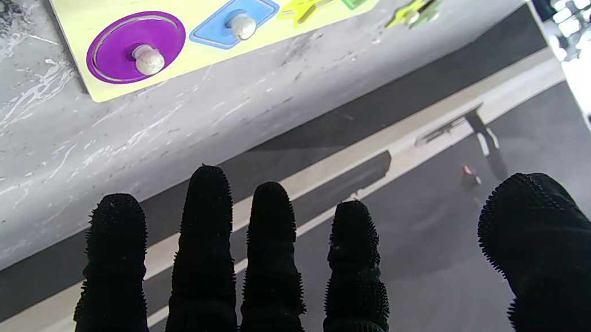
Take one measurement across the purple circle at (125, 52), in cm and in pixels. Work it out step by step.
Real size ≈ 4.9 cm
Edges: (90, 70), (182, 24)
Apparent size = √((182 - 90)² + (70 - 24)²) = 103 px
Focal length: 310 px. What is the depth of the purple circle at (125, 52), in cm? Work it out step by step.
Depth = focal length · real size / apparent size = 310 · 4.9 / 103 = 14.7 cm
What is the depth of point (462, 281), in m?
0.649
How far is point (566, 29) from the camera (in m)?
2.779
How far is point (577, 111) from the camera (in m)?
0.852
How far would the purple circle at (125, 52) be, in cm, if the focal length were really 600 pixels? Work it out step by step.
Depth = focal length · real size / apparent size = 600 · 4.9 / 103 = 28.5 cm
